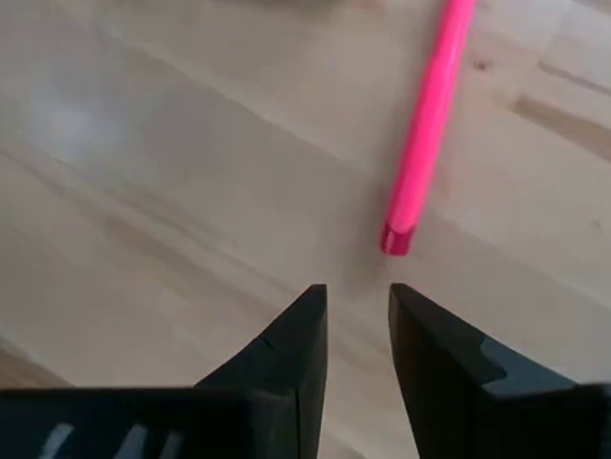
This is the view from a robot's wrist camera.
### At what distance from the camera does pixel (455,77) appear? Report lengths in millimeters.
146 millimeters

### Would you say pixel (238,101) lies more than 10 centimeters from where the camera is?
Yes

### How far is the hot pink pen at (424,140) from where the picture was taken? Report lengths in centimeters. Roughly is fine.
14 centimeters

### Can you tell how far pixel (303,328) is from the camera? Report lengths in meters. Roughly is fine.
0.08 meters

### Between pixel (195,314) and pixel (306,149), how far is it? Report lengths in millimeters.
78 millimeters

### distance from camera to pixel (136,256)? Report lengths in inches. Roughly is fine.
7 inches

